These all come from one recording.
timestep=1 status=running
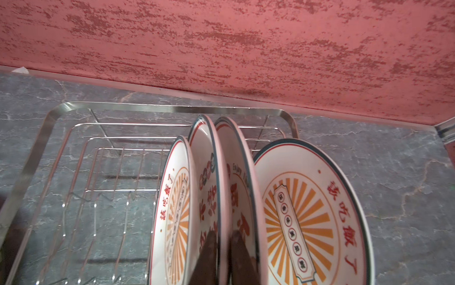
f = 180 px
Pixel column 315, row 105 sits 41.6 centimetres from the camera.
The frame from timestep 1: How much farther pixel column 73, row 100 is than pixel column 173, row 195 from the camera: 11.3 centimetres.
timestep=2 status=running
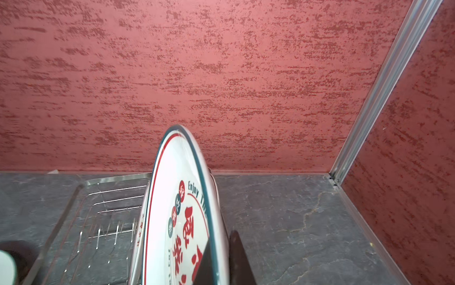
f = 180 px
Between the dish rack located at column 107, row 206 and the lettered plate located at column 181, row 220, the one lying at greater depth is the dish rack.
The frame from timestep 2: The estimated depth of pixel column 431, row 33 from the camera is 40.1 centimetres.
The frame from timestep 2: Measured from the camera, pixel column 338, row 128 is 57.9 centimetres away.
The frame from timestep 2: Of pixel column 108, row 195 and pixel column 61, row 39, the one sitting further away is pixel column 108, row 195.
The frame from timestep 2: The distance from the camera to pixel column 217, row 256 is 6.7 centimetres.
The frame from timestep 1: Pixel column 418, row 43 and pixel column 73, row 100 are 59.7 centimetres apart.
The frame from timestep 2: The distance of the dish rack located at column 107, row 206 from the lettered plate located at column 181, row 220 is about 44.6 centimetres.
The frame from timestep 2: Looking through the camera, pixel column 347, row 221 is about 50.4 centimetres away.
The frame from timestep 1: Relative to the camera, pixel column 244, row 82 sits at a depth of 36.9 centimetres.
